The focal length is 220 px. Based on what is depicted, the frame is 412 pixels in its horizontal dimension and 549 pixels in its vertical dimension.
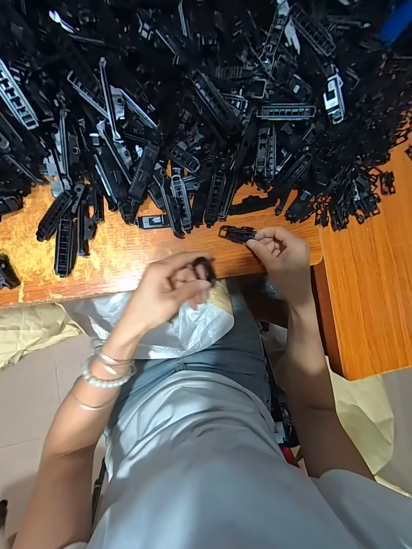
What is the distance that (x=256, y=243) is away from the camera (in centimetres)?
31.1

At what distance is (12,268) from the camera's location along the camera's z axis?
0.961 feet

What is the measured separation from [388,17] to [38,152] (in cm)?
50.8

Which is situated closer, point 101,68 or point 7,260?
point 101,68

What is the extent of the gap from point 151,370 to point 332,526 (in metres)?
0.310

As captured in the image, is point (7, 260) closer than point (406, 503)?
No

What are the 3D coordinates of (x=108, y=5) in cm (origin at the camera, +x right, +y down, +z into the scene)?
(-10.9, -30.0, 24.1)

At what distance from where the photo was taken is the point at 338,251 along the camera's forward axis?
0.370 meters

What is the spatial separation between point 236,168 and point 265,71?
0.382 feet

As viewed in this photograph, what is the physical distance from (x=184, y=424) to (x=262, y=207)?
33.1 cm

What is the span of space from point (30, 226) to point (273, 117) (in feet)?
1.192

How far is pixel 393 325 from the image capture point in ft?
1.230

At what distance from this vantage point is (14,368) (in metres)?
0.825

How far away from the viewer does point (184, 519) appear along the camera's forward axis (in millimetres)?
171

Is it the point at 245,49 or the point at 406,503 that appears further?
the point at 245,49

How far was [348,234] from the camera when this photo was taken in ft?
1.216

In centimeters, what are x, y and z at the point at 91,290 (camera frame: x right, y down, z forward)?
(-16.4, 2.2, 30.9)

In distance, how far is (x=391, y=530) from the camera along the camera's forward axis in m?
0.172

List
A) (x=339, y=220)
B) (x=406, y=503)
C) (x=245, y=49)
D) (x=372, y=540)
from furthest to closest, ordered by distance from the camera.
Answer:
(x=339, y=220), (x=245, y=49), (x=406, y=503), (x=372, y=540)

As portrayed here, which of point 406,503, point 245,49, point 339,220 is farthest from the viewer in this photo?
point 339,220

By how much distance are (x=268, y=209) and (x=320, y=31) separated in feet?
0.715

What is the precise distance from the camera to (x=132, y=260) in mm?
319

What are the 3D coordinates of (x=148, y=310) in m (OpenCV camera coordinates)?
(-0.065, 0.040, 0.242)
